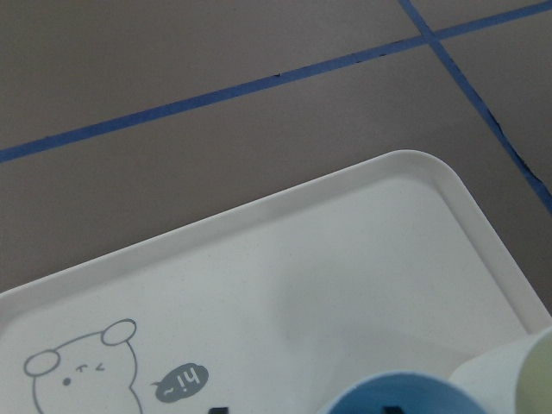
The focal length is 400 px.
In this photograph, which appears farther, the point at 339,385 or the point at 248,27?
the point at 248,27

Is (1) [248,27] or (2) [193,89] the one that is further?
(1) [248,27]

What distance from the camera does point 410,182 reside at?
0.27m

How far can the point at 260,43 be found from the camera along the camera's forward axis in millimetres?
315

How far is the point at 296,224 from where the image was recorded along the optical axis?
9.97 inches

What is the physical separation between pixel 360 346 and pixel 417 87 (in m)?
0.20

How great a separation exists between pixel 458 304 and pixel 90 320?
0.21m

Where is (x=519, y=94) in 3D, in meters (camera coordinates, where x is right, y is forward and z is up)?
(0.188, 0.309, 0.089)

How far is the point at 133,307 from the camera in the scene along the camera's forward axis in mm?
227

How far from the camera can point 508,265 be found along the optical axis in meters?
0.24

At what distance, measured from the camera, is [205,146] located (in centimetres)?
27.5

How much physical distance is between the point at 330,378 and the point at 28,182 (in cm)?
22.2

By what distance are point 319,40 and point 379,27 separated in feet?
0.18

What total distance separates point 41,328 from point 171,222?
0.09m

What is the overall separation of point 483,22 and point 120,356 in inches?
14.69

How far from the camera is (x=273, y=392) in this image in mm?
213

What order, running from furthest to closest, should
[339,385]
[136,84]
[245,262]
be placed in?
[136,84] → [245,262] → [339,385]

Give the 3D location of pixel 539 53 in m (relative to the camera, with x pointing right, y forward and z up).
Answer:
(0.217, 0.329, 0.129)

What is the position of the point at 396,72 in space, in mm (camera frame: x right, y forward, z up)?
(93, 311, 106)

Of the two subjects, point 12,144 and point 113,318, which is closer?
point 113,318

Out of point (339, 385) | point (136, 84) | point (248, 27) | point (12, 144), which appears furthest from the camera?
point (248, 27)

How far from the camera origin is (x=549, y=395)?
0.20m

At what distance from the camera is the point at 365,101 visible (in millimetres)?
298
